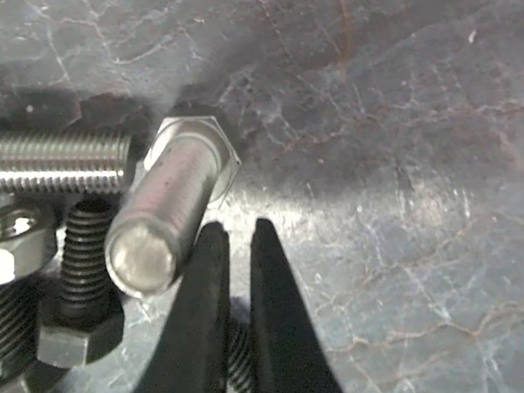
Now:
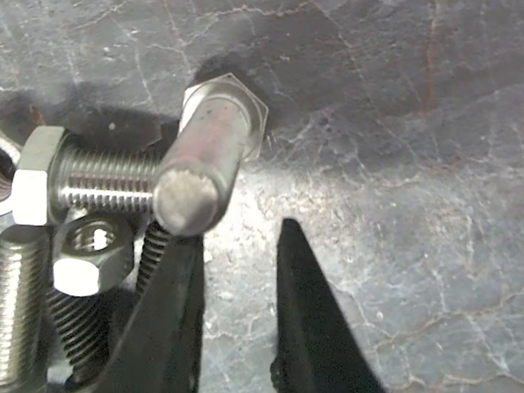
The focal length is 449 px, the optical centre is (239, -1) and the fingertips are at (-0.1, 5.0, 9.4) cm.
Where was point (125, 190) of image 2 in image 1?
[45, 170]
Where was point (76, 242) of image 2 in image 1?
out of view
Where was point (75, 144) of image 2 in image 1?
out of view
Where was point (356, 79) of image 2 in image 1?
[273, 35]
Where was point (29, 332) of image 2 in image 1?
out of view
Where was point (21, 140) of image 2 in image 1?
out of view
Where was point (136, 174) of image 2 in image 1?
[57, 152]
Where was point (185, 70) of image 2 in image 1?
[99, 43]
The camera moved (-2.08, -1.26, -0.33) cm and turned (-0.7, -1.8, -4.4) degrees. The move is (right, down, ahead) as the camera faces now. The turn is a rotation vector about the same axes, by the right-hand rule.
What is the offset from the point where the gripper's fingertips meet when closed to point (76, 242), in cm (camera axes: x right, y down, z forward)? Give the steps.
Same point in image 1: out of view, so can't triangulate
Depth ≈ 13.0 cm
Right of the camera ≈ -4.7 cm
Down from the camera ≈ 6.6 cm
From the fingertips = (right, down, depth) - fingertips = (-4.7, 6.6, 13.0) - (-0.1, 5.0, 9.4) = (-4.6, 1.6, 3.6) cm
If I closed now, would that point be between the fingertips? no
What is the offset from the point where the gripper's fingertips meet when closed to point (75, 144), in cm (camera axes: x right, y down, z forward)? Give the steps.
Same point in image 1: out of view, so can't triangulate
Depth ≈ 13.0 cm
Right of the camera ≈ -4.8 cm
Down from the camera ≈ 3.9 cm
From the fingertips = (right, down, depth) - fingertips = (-4.8, 3.9, 13.0) - (-0.1, 5.0, 9.4) = (-4.7, -1.1, 3.6) cm
If I closed now, would that point be between the fingertips? no
